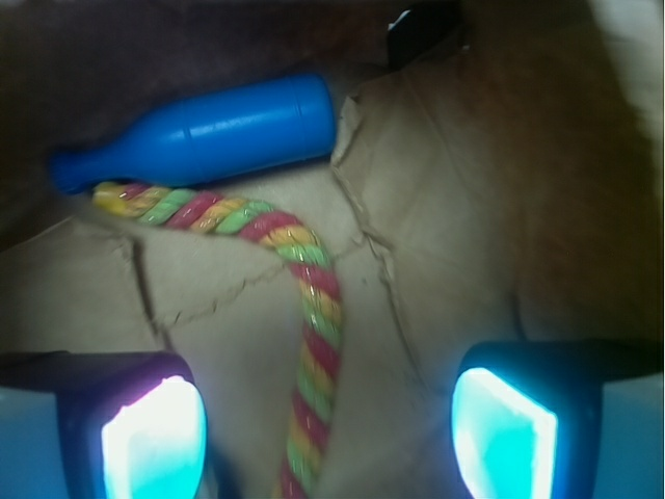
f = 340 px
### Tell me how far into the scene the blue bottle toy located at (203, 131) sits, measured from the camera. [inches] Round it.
5 in

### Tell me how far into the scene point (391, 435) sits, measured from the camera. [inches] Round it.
6 in

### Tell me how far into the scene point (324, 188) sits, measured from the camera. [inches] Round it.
6 in

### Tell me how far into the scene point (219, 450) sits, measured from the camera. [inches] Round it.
6 in

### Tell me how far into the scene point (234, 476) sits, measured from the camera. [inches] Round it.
6 in

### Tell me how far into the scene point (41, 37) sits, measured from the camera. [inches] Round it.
4 in

